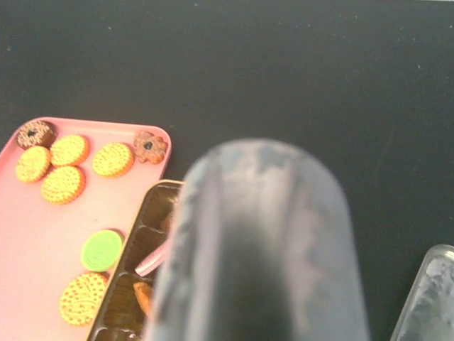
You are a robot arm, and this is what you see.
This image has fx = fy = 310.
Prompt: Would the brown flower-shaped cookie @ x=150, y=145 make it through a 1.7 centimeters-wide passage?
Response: No.

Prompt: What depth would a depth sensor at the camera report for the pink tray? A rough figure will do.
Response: About 34 centimeters from the camera.

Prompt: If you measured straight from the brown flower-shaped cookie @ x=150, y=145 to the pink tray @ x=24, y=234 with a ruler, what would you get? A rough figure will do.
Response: Best guess: 17 centimeters.

